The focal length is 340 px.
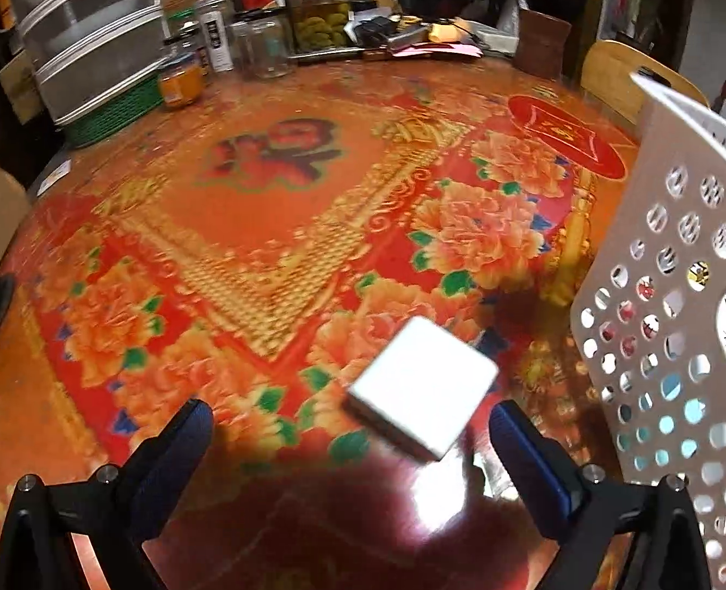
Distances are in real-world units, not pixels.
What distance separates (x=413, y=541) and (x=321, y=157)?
259 millimetres

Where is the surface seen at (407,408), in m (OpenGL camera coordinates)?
(0.016, -0.039, -0.111)

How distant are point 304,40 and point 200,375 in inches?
19.36

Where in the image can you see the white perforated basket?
(688,266)

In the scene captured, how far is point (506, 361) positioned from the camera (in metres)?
0.148

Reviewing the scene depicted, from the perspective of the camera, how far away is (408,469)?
4.86 inches

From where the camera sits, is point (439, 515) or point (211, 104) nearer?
point (439, 515)

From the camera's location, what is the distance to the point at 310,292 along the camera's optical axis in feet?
0.577

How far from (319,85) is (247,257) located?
0.930 ft

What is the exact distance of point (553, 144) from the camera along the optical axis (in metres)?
0.264

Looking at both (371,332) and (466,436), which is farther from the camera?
(371,332)

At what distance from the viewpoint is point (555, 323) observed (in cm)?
15.7

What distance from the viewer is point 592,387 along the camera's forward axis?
0.443ft

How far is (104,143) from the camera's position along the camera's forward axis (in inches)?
13.67

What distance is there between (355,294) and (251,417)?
81 mm

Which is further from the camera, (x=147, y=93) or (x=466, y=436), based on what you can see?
(x=147, y=93)

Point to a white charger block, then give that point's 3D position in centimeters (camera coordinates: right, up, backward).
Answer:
[421,388], at (2.1, -3.3, -11.5)

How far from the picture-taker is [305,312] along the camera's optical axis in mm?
169

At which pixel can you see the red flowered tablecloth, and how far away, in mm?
(264, 224), 208 mm

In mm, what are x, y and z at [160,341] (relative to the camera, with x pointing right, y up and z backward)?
(-113, -25, -162)
